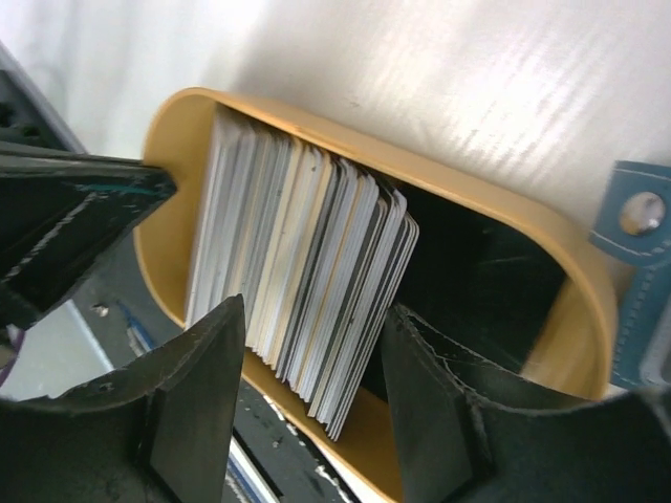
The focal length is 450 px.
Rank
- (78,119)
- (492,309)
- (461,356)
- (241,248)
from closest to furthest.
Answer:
(461,356) → (492,309) → (241,248) → (78,119)

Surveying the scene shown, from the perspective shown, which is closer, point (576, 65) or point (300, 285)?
point (576, 65)

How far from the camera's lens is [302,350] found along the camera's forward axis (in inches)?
6.76

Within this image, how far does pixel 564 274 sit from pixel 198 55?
0.198 meters

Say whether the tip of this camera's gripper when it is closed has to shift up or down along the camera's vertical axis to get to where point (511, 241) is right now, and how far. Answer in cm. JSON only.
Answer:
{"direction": "up", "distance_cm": 2.1}

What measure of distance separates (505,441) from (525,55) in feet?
0.427

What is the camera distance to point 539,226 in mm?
120

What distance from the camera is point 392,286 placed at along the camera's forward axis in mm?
149

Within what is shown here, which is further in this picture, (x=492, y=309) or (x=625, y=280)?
(x=492, y=309)

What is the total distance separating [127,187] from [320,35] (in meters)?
0.103

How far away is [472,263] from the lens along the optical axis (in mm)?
162

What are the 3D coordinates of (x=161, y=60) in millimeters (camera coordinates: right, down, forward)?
(-97, -107, 248)

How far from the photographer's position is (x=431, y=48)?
0.160 metres

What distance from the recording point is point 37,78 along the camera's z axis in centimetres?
34.0

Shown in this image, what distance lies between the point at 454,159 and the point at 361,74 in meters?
0.051

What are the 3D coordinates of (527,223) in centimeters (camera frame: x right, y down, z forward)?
(4.9, -0.7, 11.8)

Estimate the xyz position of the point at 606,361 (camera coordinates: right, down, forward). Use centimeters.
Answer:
(6.9, 2.8, 11.8)

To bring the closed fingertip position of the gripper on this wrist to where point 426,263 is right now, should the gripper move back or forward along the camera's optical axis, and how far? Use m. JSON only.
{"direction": "forward", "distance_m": 0.023}

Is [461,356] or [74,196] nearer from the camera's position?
[461,356]

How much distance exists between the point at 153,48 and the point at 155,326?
0.170 m

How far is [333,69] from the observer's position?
185mm

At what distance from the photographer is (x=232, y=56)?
217 mm

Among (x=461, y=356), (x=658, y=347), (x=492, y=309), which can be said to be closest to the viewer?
(x=461, y=356)

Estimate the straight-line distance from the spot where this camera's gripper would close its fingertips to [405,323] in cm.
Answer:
4.3

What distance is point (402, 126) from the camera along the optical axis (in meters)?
0.171

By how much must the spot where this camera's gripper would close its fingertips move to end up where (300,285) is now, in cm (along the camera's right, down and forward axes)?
(-0.5, -0.5, 1.9)

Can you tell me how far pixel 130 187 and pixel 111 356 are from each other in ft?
0.638
